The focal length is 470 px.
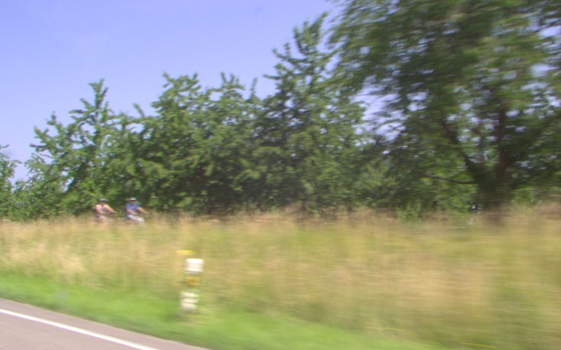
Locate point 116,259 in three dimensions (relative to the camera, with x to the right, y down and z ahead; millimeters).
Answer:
(-4058, 2030, 11802)

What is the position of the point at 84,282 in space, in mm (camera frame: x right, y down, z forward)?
(-5088, 2689, 12356)

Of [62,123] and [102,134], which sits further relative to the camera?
[62,123]

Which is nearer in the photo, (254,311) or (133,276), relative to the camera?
(254,311)

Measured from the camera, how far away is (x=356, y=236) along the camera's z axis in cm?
886

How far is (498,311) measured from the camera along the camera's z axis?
5.96m

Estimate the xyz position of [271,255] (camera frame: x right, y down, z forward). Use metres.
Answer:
(-0.16, 1.40, 8.55)

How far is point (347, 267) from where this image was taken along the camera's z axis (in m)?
8.71

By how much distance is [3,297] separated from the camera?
10.0m

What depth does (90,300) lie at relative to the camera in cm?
893

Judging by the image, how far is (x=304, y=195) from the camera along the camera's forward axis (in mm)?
20884

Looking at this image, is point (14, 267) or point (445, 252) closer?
point (445, 252)

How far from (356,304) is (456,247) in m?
1.83

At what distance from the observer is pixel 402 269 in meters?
7.84

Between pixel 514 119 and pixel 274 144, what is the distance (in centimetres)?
1338

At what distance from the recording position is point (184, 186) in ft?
80.1

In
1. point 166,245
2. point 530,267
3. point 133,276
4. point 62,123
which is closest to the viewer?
point 530,267

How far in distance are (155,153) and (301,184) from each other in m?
8.44

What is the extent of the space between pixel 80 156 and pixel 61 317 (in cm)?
2230

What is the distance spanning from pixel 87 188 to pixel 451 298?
24.4 metres

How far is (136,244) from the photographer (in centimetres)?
1252

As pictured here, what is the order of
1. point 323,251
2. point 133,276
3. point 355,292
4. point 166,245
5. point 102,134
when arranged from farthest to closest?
point 102,134 → point 166,245 → point 133,276 → point 323,251 → point 355,292

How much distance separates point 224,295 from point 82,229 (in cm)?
1121
